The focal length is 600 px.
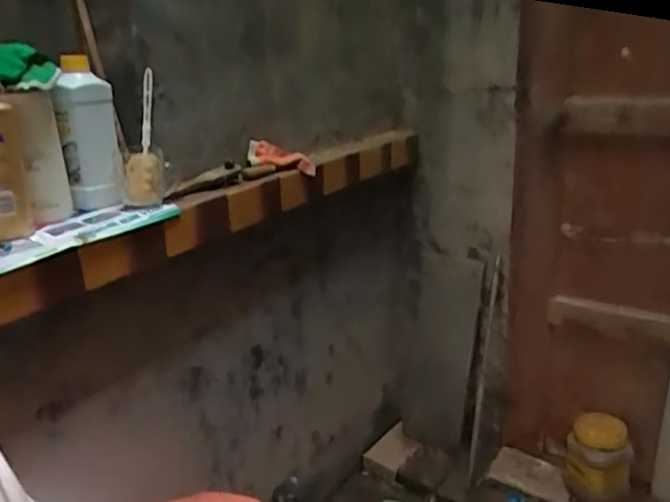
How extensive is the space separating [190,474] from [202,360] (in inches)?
9.95

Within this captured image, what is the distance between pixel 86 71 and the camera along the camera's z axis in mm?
1008

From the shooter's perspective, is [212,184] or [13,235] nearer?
[13,235]

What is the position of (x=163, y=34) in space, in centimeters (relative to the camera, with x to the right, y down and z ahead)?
(-31.2, -39.3, 108.5)

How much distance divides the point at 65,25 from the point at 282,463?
1.338 m

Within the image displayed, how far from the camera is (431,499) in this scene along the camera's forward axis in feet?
5.914

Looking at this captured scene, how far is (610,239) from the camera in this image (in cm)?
159.3

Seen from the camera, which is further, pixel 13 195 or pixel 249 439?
pixel 249 439

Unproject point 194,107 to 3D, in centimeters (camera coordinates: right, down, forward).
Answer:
(-26.3, -26.7, 111.4)

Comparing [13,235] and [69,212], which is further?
[69,212]

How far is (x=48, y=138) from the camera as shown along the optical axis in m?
0.947

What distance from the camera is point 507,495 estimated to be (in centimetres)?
174.3

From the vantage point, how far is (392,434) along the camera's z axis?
2023 mm

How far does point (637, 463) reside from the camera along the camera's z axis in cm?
172.9

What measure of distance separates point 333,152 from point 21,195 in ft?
2.743

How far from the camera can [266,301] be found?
1551 millimetres

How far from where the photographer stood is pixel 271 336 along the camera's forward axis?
1.609 metres

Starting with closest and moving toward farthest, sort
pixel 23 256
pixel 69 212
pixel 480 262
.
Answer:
pixel 23 256, pixel 69 212, pixel 480 262

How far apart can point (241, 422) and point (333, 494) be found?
0.560 meters

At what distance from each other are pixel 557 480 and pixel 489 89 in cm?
116.6

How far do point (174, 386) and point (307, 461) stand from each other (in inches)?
31.33

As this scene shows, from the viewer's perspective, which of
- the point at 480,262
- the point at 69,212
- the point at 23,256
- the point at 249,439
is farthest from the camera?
the point at 480,262

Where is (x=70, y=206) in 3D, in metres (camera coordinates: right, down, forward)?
(-0.451, -0.076, 1.008)
